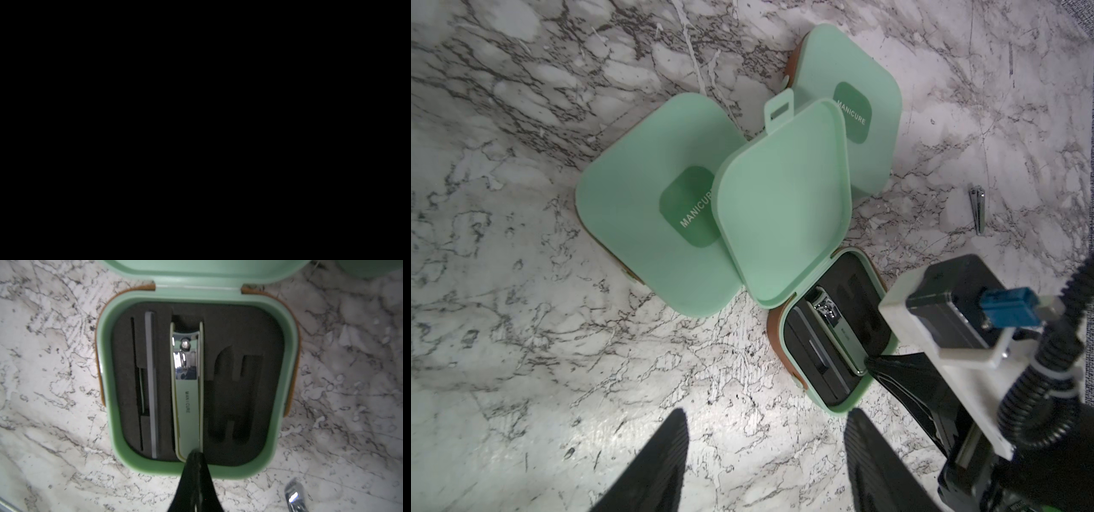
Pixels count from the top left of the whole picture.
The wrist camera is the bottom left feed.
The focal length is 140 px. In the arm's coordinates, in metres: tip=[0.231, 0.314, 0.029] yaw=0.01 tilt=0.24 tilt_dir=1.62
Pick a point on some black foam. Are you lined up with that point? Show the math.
Black foam: pixel (270, 369)
Where the gripper would land: (198, 443)
Error right in the image ≈ 0.044 m
Error up in the image ≈ 0.060 m
Image right, in the arm's axes = (cos(yaw), sin(yaw)) = (cos(0.01), sin(0.01)) = (1.000, 0.010)
Image up, in the arm's axes = (-sin(yaw), cos(yaw)) = (-0.010, 1.000)
Move = error right · image right + error up · image up = 0.044 · (1.000, 0.010) + 0.060 · (-0.010, 1.000) = (0.043, 0.060) m
New position = tip + move = (0.231, 0.314) + (0.043, 0.060) = (0.274, 0.374) m
Distance to move = √(0.043² + 0.060²) = 0.074 m
Lined up (within 0.02 m)? 0.074 ≥ 0.02, so no
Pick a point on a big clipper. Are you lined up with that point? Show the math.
Big clipper: pixel (188, 401)
Where the gripper would land: (198, 443)
Error right in the image ≈ -0.006 m
Error up in the image ≈ 0.040 m
Image right, in the arm's axes = (cos(yaw), sin(yaw)) = (cos(0.01), sin(0.01)) = (1.000, 0.010)
Image up, in the arm's axes = (-sin(yaw), cos(yaw)) = (-0.010, 1.000)
Move = error right · image right + error up · image up = -0.006 · (1.000, 0.010) + 0.040 · (-0.010, 1.000) = (-0.006, 0.040) m
New position = tip + move = (0.231, 0.314) + (-0.006, 0.040) = (0.225, 0.354) m
Distance to move = √((-0.006)² + 0.040²) = 0.040 m
Lined up (within 0.02 m)? 0.040 ≥ 0.02, so no
